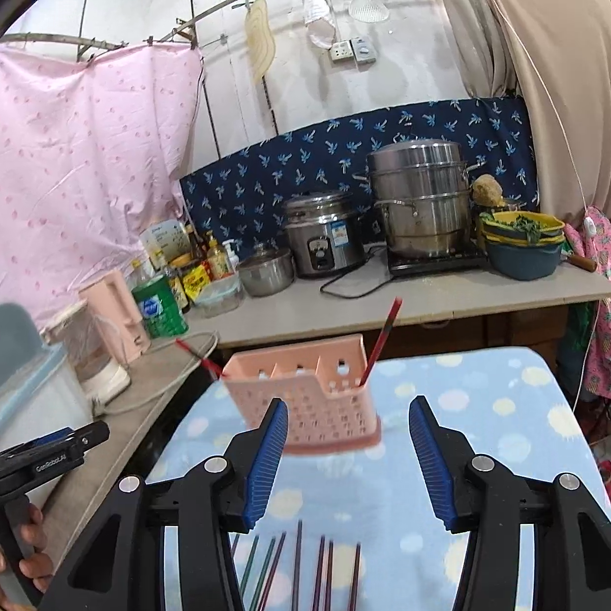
which direction does the rice cooker at column 322, row 223 need to be dragged to reach the light blue spotted cloth at column 500, row 396, right or left? Format: JSON
Answer: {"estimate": "right"}
Moving the dark red chopstick at column 377, row 349 horizontally to reach the light blue spotted cloth at column 500, row 396: right or left? Format: JSON
Answer: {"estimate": "right"}
To place the pink perforated utensil holder at column 334, row 416 at the light blue spotted cloth at column 500, row 396, which direction across the image would it travel, left or right? Format: JSON
Answer: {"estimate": "right"}
Would the robot find the rice cooker at column 322, row 223 narrow enough for its fingers, which open to 100 mm? Format: JSON
Answer: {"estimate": false}
The rice cooker at column 322, row 223 is fixed. To meet it, should the light blue spotted cloth at column 500, row 396 go farther from the camera or closer to the camera? Reply with one of those two words. Format: JSON
Answer: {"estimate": "farther"}
Which direction on screen, down or up, brings the dark red chopstick at column 377, row 349 to the rice cooker at column 322, row 223? Format: JSON
Answer: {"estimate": "up"}
